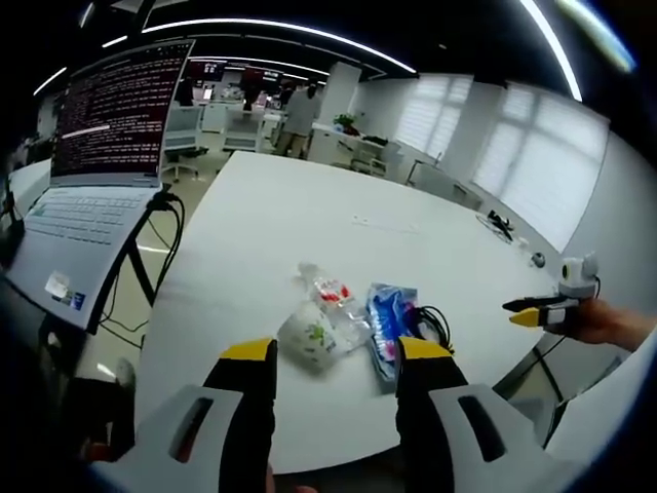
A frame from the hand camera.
Say which is more distant from the camera: pixel (491, 253) or pixel (443, 105). Use a full sentence.
Between pixel (491, 253) and pixel (443, 105), the object deeper in the scene is pixel (443, 105).
Now determine: pixel (327, 258) or pixel (368, 137), which is farther from the camera? Use a full sentence.
Between pixel (327, 258) and pixel (368, 137), the more distant from the lens is pixel (368, 137).
Work out how far pixel (372, 77) is from the camera's viewpoint. Give it in metres. Use a full sentence.
From the lens, pixel (372, 77) is about 5.15 metres away.
Please verify whether the lens is less than 2 metres from pixel (349, 119). Return a boolean.
false
At what distance from the camera does pixel (306, 406) appear in metres? Use a full sentence.
Pixel (306, 406) sits 0.22 metres from the camera.
What is the true 3D distance from pixel (372, 77) to pixel (349, 119) in metres? Tell me briefly.
Straight-line distance, pixel (372, 77) to pixel (349, 119): 3.40 metres.
